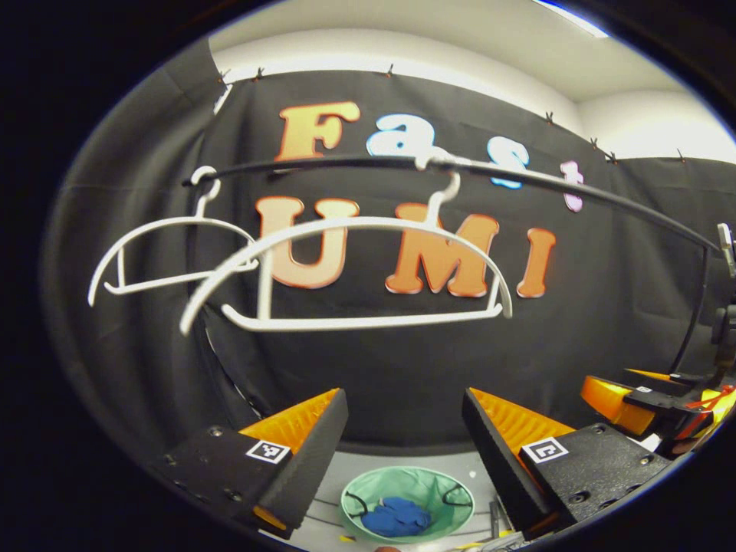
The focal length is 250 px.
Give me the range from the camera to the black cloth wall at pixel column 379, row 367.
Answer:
29 in
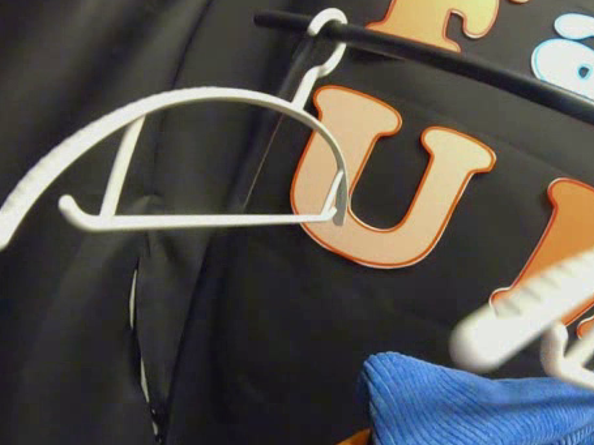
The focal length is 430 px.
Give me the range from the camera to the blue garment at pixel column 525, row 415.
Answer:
5 in
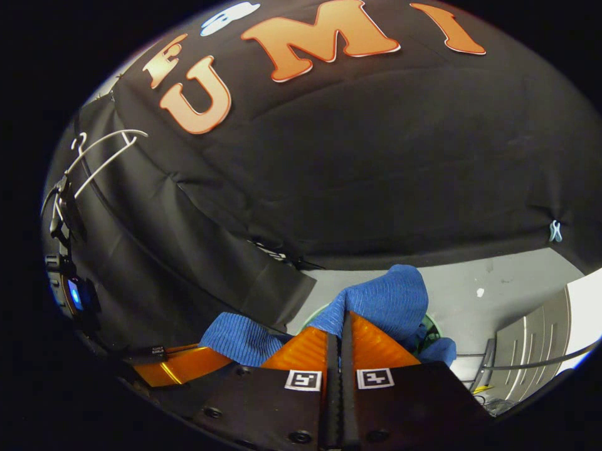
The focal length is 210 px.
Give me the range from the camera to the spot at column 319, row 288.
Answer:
52 in
